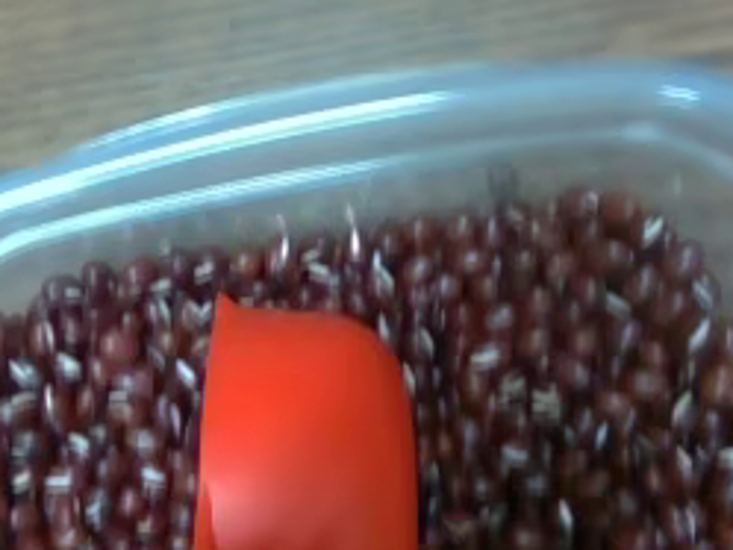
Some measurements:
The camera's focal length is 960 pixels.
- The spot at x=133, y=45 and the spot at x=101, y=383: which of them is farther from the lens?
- the spot at x=133, y=45
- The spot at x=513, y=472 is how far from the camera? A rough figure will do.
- 7 inches
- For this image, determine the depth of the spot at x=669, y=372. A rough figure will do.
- 7 inches
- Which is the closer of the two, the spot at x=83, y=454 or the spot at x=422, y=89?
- the spot at x=83, y=454
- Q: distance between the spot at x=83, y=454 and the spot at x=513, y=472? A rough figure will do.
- 3 inches
